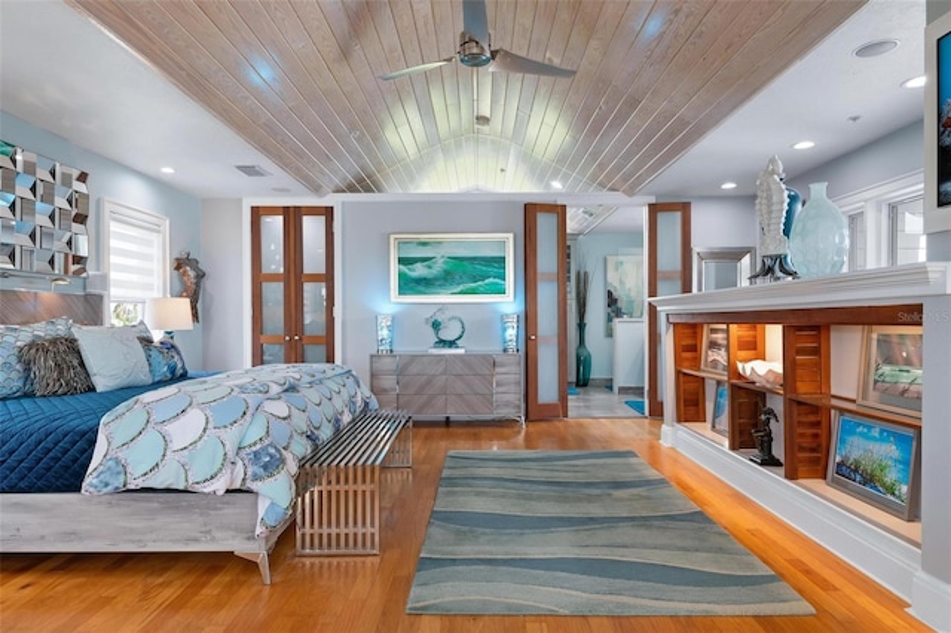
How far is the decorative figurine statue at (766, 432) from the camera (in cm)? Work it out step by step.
Edges: (763, 406), (769, 466)
Real span ~ 36.1 cm
Apparent span = sqrt((769 - 763)**2 + (466 - 406)**2) = 60 px
Focal length ~ 530 px
Distance from the camera = focal length * real span / apparent span = 530 * 36.1 / 60 = 318.9 cm
